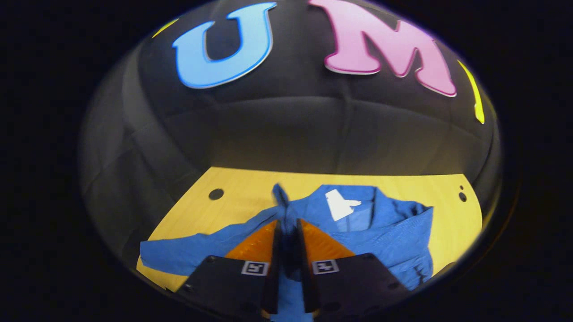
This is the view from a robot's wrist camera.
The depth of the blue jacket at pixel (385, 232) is 21.2 cm.
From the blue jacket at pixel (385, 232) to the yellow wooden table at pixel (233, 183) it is 46.2 cm.
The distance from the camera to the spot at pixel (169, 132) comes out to 35.3 cm.
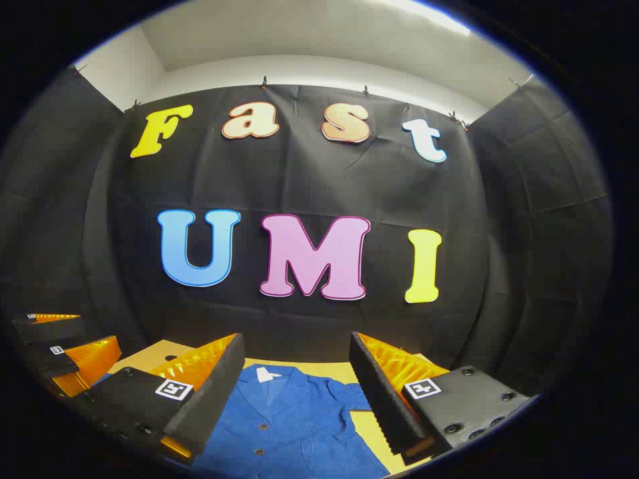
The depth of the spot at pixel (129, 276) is 58.9 cm.
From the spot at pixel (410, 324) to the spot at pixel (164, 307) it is 97.0 cm.
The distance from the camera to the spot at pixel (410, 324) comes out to 72.5 cm.
